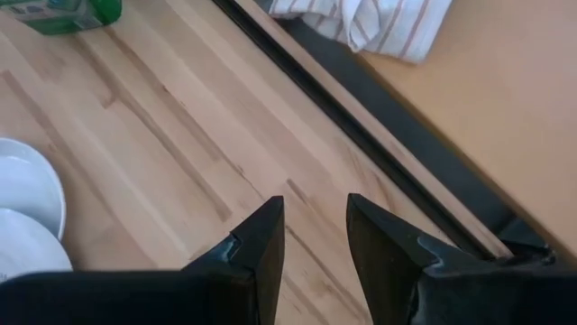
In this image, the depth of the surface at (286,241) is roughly 38.0 centimetres.
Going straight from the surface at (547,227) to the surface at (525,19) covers 29.0 centimetres.
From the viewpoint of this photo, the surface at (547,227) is 36.8 centimetres away.
